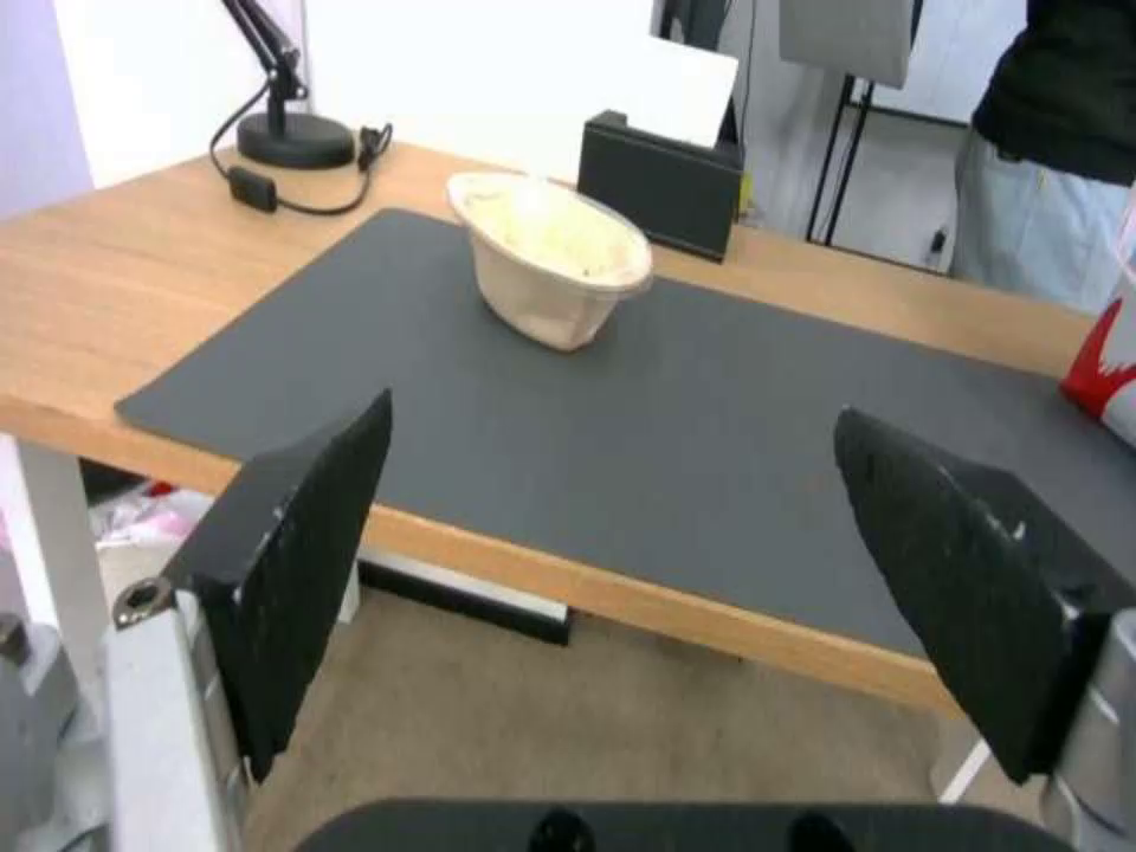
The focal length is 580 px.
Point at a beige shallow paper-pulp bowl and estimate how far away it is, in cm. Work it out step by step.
Pixel: (539, 285)
Edges: (458, 217), (621, 298)
Apparent size = √((621 - 458)² + (298 - 217)²) = 182 px
True size ≈ 14.3 cm
Distance from the camera = focal length · true size / apparent size = 580 · 14.3 / 182 = 45.6 cm
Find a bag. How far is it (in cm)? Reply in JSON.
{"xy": [1098, 382], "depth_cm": 53.9}
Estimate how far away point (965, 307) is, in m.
0.752
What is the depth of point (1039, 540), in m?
0.082
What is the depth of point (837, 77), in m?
2.794
